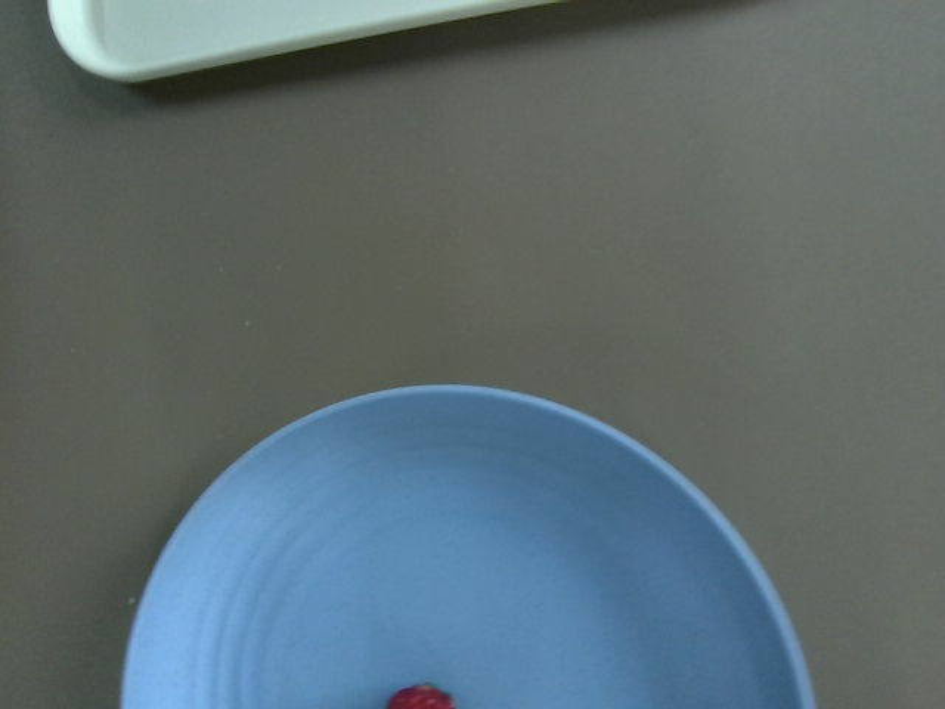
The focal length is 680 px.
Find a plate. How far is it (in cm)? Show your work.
Pixel: (443, 531)
Edges: (166, 547), (747, 547)
Apparent size = 747 - 166 = 581 px
True size ≈ 18.7 cm
Depth = focal length · true size / apparent size = 680 · 18.7 / 581 = 21.9 cm
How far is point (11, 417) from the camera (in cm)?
28.0
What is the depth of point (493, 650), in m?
0.24
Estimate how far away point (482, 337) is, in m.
0.25
